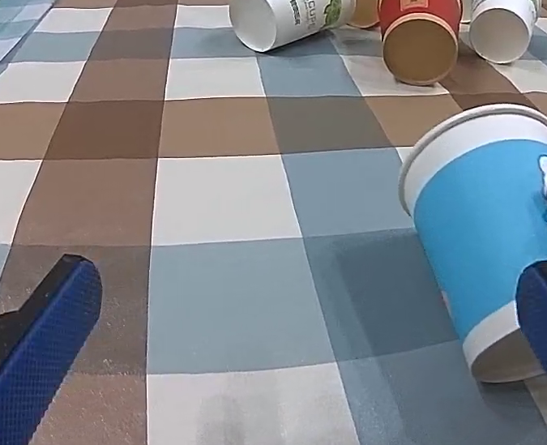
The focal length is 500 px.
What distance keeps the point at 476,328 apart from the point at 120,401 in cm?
12.6

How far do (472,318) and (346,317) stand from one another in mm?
62

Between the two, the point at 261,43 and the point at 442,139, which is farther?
the point at 261,43

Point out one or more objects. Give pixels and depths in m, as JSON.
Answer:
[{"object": "checked tablecloth", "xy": [175, 175], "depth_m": 0.273}, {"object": "blue paper cup", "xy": [499, 248], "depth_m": 0.157}]

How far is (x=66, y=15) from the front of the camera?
46.3 cm

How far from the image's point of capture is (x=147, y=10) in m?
0.47

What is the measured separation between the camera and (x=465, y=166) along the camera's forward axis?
178mm

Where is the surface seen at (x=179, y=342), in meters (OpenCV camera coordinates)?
(-0.037, 0.049, 0.193)

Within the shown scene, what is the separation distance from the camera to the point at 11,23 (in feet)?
2.12

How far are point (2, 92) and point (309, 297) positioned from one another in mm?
279

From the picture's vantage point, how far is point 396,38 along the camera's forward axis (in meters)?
0.34

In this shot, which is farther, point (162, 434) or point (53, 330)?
point (162, 434)

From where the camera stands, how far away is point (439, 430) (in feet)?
0.54

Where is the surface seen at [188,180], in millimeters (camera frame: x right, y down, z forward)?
(-47, -22, 271)

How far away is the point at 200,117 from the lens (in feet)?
1.05

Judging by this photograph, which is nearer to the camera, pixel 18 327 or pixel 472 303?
pixel 18 327

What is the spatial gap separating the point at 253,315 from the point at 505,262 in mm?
102

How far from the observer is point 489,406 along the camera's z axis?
17.2 cm
